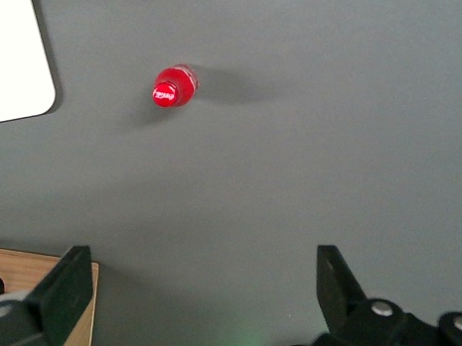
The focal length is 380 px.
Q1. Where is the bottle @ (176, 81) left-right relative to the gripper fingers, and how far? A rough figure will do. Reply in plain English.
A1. The side offset from the fingertips to the bottle @ (176, 81) works out to 5 centimeters to the left.

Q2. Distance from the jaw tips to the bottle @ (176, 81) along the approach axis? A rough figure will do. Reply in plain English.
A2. Along the gripper's pointing direction, the bottle @ (176, 81) lies ahead of the fingertips by 32 centimeters.

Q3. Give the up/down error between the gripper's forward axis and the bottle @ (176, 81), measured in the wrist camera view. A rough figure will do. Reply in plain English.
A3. In the end effector frame, the vertical misalignment between the approach axis and the bottle @ (176, 81) is 6 centimeters up.

